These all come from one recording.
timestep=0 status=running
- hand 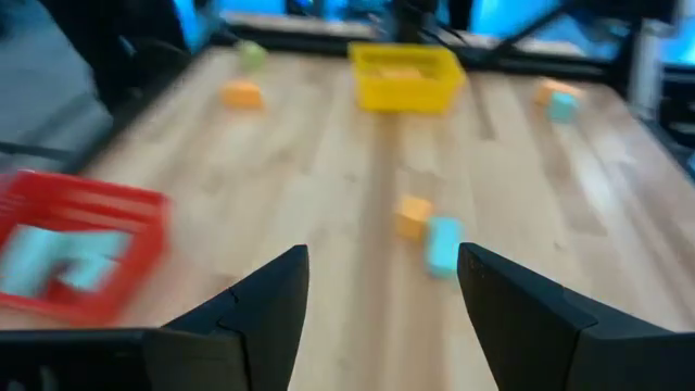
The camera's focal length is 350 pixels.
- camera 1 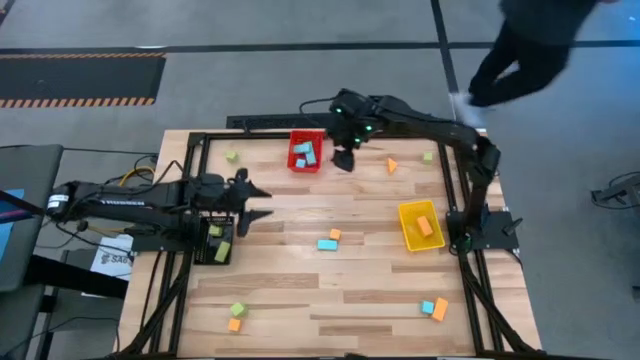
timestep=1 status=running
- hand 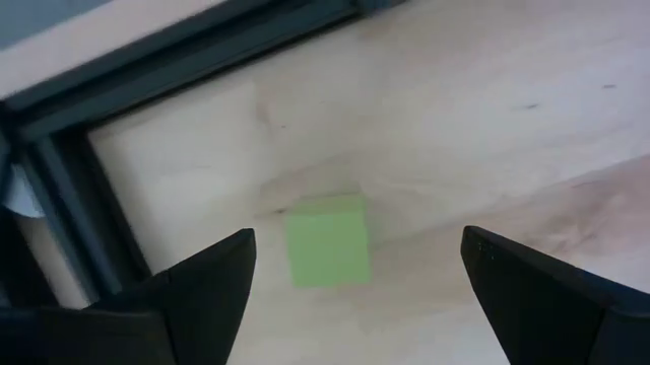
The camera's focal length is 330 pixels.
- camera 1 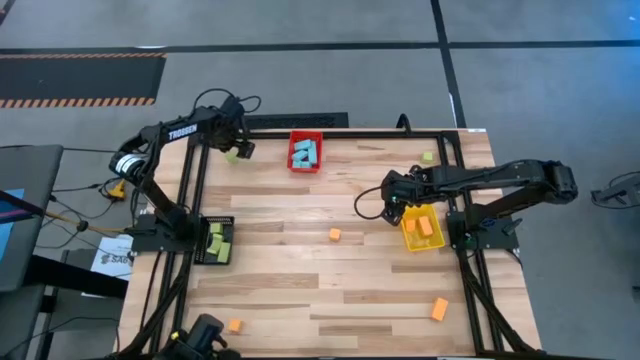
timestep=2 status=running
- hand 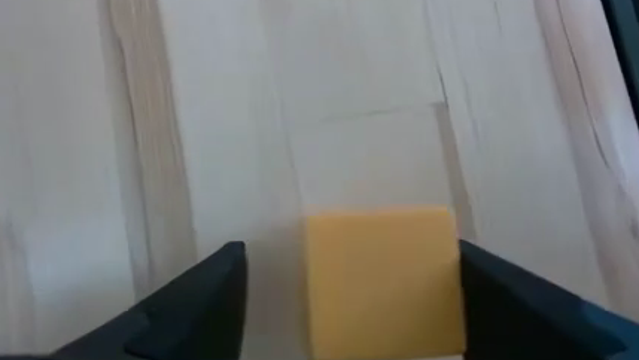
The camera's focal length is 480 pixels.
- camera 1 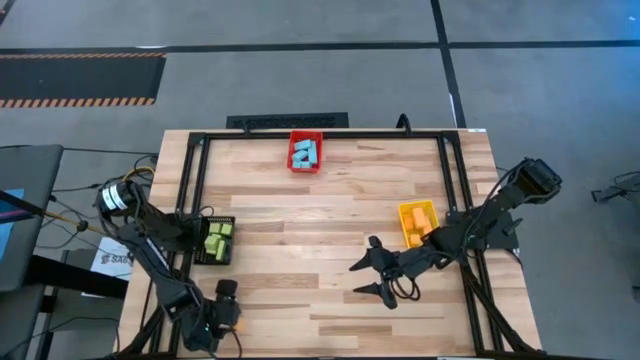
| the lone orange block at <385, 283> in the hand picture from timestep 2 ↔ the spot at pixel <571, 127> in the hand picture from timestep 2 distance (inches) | 3.2 |
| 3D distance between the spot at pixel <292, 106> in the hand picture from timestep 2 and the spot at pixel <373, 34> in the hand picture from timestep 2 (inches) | 1.2 |
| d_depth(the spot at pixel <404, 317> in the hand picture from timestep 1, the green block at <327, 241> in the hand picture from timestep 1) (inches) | 1.4 |
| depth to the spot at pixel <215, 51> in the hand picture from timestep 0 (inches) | 25.3 |
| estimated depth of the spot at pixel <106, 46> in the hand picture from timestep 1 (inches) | 5.6 |
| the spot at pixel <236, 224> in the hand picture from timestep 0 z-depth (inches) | 14.0 |
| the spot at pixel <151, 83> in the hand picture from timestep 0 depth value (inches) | 20.3 |
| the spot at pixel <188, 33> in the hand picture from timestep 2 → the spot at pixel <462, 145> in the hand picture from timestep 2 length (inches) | 3.1 |
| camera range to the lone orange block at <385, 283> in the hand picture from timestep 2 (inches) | 3.6 |
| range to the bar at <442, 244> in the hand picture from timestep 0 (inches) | 13.0 |
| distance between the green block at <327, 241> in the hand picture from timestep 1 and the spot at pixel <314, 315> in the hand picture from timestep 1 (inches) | 2.3 |
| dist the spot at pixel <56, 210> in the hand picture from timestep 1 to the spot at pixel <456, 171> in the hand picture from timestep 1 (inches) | 6.8 |
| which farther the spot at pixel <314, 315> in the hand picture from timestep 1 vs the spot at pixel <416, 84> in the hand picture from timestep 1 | spot at pixel <314, 315> in the hand picture from timestep 1 |
